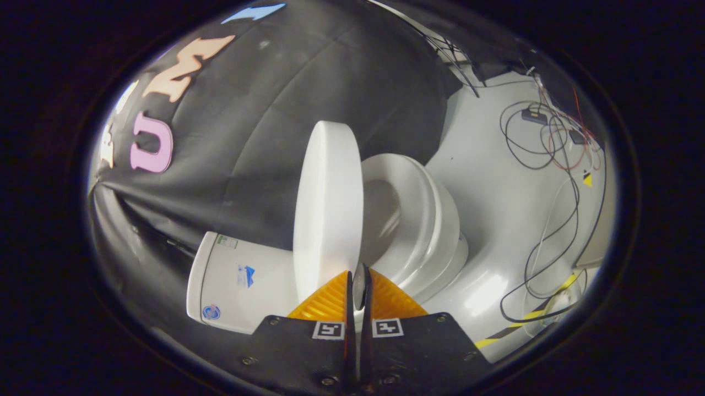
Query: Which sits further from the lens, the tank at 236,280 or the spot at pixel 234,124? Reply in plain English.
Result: Probably the spot at pixel 234,124.
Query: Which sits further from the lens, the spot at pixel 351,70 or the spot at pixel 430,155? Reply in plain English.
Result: Probably the spot at pixel 430,155.
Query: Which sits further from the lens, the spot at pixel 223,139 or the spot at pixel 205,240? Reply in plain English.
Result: Probably the spot at pixel 223,139.
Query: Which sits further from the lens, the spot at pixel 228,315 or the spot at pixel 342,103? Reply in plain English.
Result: Probably the spot at pixel 342,103.
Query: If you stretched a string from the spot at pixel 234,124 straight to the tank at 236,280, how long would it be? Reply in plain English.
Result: 55.6 centimeters
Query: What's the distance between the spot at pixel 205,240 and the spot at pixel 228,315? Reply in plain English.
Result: Just about 27.1 centimeters.
